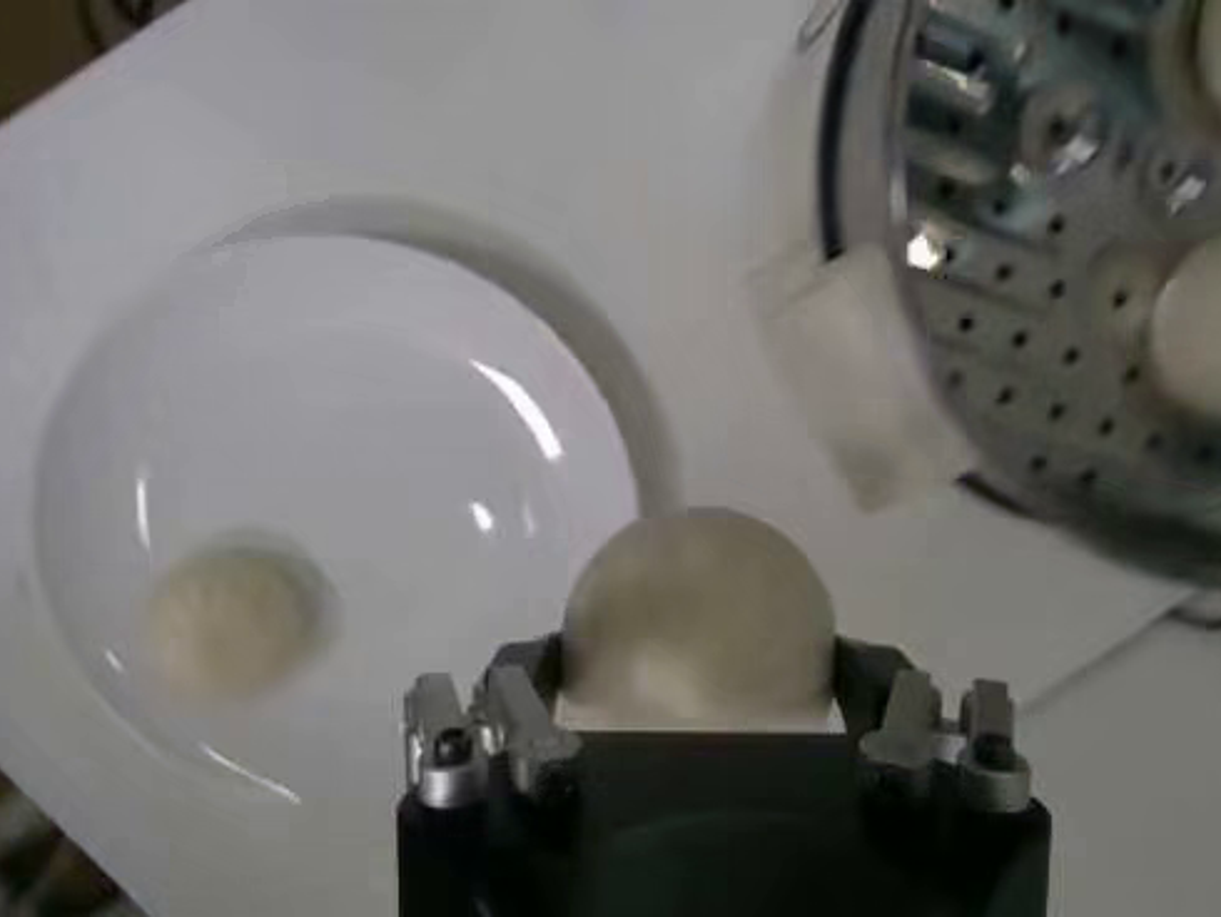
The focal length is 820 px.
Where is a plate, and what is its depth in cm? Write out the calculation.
Pixel: (330, 409)
Edges: (100, 691), (520, 304)
Apparent size = sqrt((520 - 100)^2 + (691 - 304)^2) = 571 px
Actual size: about 32.5 cm
Depth = focal length * actual size / apparent size = 820 * 32.5 / 571 = 46.7 cm
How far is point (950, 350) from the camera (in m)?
0.33
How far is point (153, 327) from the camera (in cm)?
41.7
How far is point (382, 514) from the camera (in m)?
0.46
